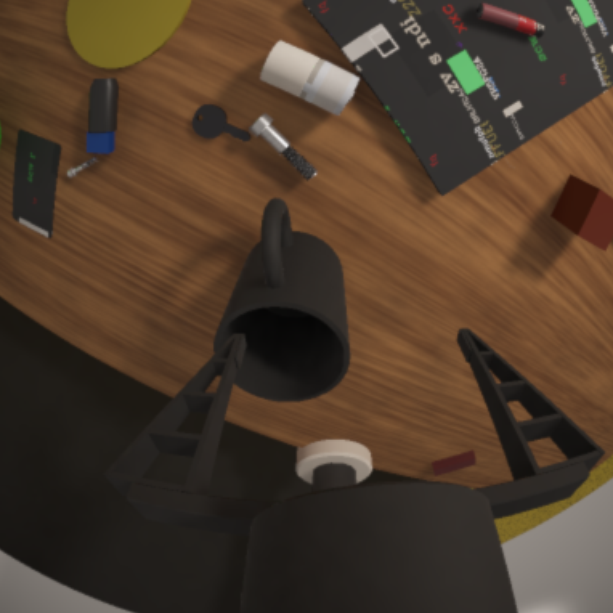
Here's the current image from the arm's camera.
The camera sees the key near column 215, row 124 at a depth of 19.0 cm.
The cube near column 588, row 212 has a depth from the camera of 17.3 cm.
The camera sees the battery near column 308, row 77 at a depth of 15.4 cm.
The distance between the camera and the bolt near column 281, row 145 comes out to 18.8 cm.
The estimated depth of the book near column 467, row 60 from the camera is 15.2 cm.
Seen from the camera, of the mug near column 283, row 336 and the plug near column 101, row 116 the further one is the mug.
